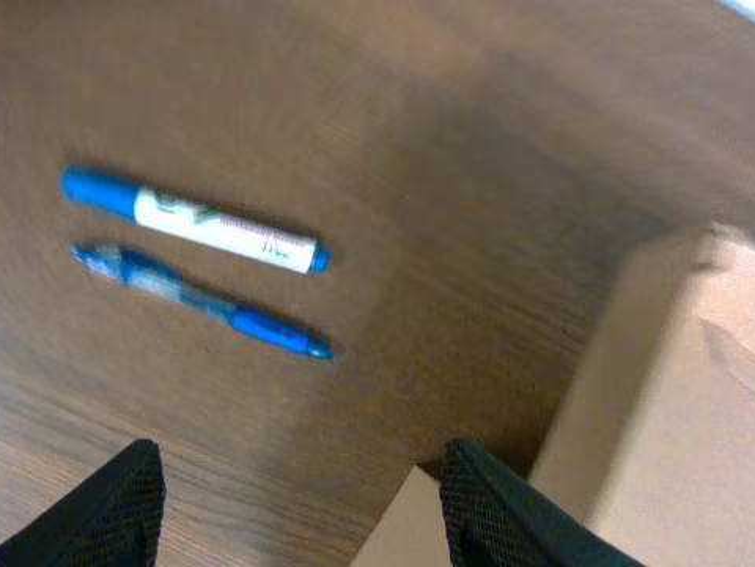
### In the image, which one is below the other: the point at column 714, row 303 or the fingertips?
the fingertips

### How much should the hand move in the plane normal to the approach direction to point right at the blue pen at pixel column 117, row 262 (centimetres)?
10.0cm left; 3.4cm down

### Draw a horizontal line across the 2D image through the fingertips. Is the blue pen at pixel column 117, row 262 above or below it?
above

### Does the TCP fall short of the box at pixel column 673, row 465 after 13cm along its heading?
no

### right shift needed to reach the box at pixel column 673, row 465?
yes

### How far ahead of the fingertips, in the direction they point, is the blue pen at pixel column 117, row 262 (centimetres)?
17.3cm

